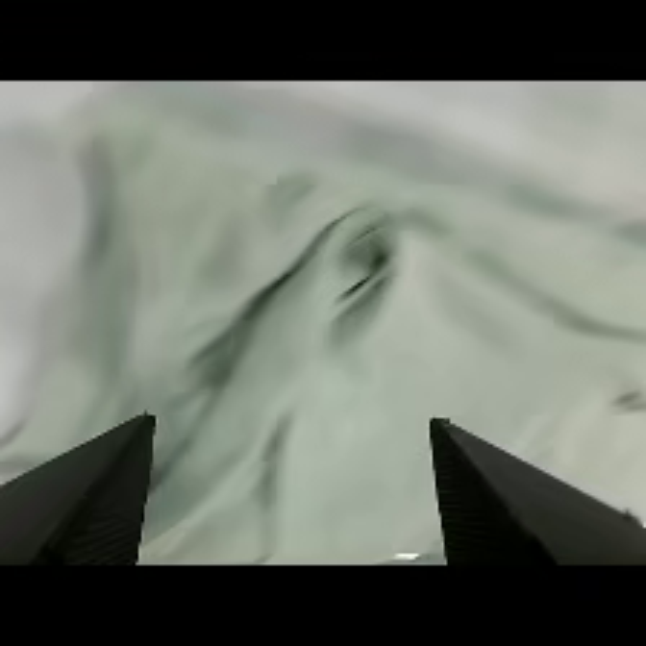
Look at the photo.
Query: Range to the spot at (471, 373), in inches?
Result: Seen from the camera, the spot at (471, 373) lies at a depth of 12.5 inches.
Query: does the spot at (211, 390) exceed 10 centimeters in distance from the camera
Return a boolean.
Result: true
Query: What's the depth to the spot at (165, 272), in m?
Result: From the lens, the spot at (165, 272) is about 0.236 meters away.
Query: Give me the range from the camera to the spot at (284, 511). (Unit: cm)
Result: The distance from the camera to the spot at (284, 511) is 30.4 centimeters.
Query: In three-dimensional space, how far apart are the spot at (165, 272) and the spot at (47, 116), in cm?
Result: Between the spot at (165, 272) and the spot at (47, 116), the distance is 6.1 centimeters.
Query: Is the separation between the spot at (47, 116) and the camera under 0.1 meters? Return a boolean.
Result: false
